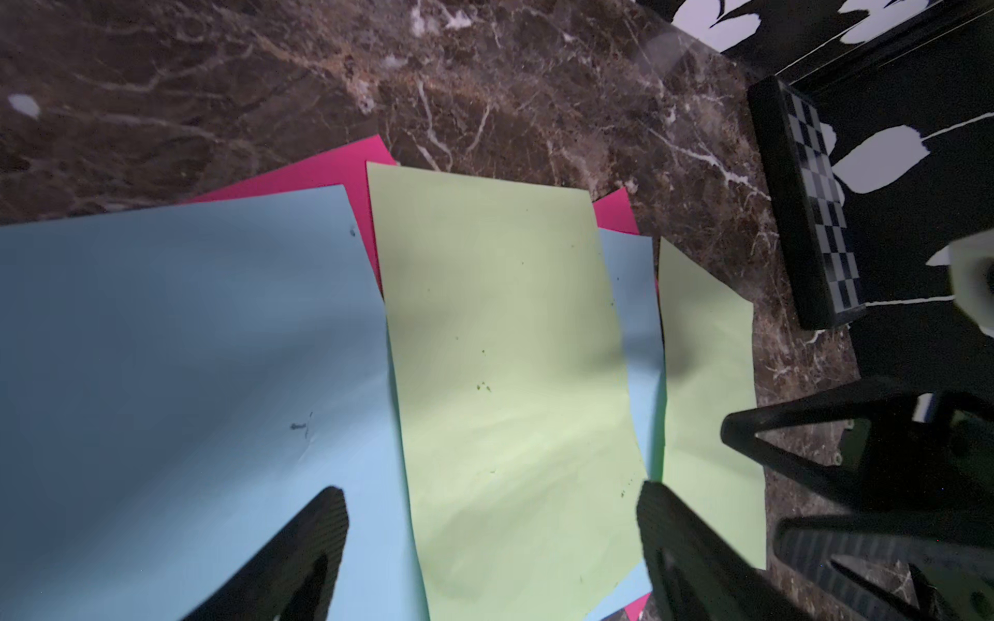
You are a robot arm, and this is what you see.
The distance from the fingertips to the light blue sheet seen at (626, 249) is 204 millimetres.
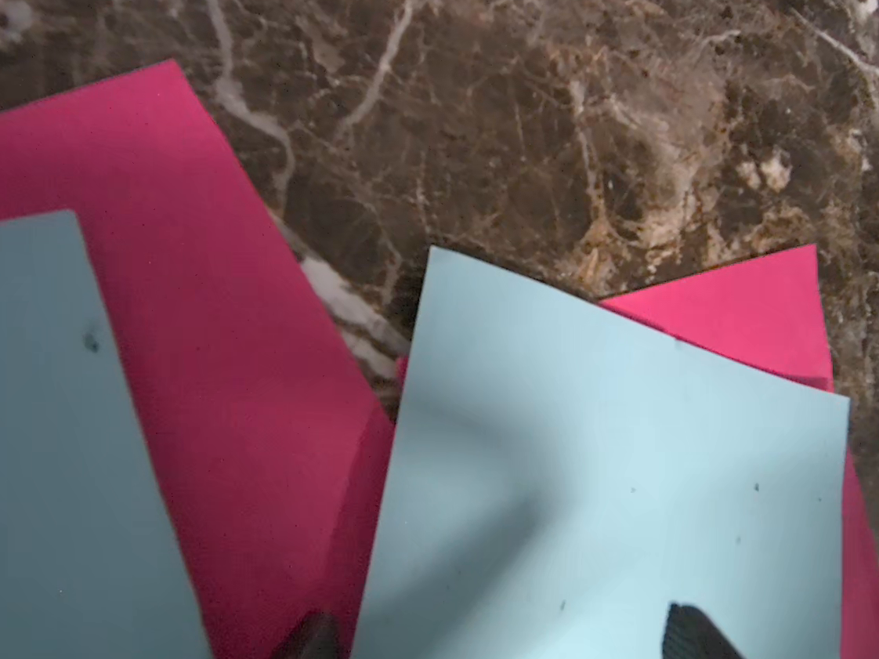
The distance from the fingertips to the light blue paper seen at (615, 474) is 51 millimetres.
